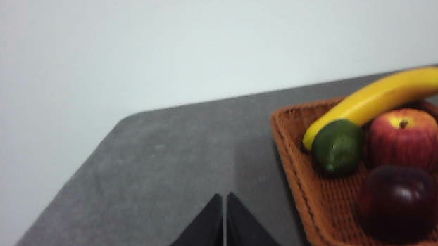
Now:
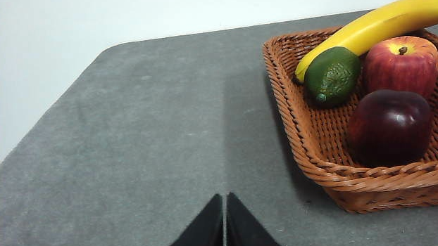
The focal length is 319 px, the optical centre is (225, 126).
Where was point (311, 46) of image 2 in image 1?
[316, 116]
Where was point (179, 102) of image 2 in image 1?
[193, 171]
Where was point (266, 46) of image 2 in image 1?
[273, 117]
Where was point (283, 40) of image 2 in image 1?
[289, 111]
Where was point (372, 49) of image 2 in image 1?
[374, 122]
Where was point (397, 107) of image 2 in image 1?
[402, 185]
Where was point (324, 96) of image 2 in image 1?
[333, 167]
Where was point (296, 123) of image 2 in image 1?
[306, 199]
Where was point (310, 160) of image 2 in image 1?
[322, 240]
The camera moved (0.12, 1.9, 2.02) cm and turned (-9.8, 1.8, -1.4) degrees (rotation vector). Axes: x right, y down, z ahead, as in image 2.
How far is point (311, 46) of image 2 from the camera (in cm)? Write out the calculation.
Same point in image 1: (316, 116)
Lens distortion: small
Without the rotation = (316, 116) rotated by (9.8, -1.8, 1.4) degrees = (308, 63)
Shift in y = 63 - 46 = 17 px
Pixels from centre = 63 - 126 = -63 px
Depth = (focal length * move down - pixels from centre * move ahead) / shift = (319 * 1.9 - (-63) * 2.02) / 17 = (606.1 - (-127.26)) / 17 = 733.36 / 17 = 43.1 cm
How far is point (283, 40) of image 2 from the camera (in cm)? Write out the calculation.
Same point in image 1: (289, 111)
Lens distortion: small
Without the rotation = (289, 111) rotated by (9.8, -1.8, 1.4) degrees = (281, 57)
Shift in y = 57 - 40 = 17 px
Pixels from centre = 57 - 126 = -69 px
Depth = (focal length * move down - pixels from centre * move ahead) / shift = (319 * 1.9 - (-69) * 2.02) / 17 = (606.1 - (-139.38)) / 17 = 745.48 / 17 = 43.9 cm
